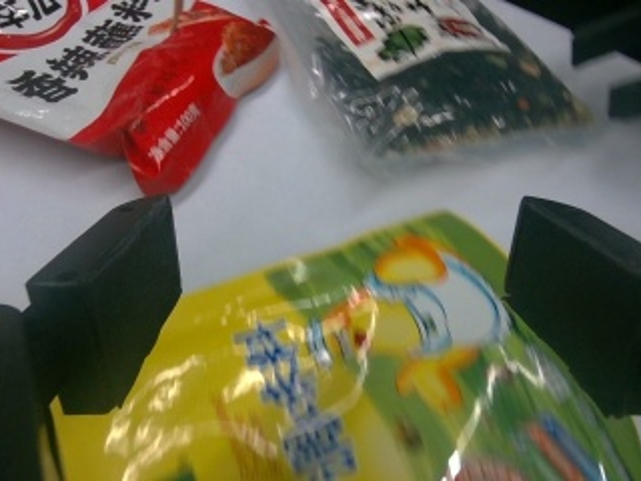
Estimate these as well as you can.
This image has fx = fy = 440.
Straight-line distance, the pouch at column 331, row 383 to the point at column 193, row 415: forty-five millimetres.
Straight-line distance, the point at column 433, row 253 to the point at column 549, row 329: one hundred millimetres.
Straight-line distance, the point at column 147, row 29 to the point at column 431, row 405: two hundred thirty-seven millimetres.
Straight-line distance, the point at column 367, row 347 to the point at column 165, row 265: eighty-seven millimetres.
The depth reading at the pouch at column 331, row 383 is one hundred forty-seven millimetres.
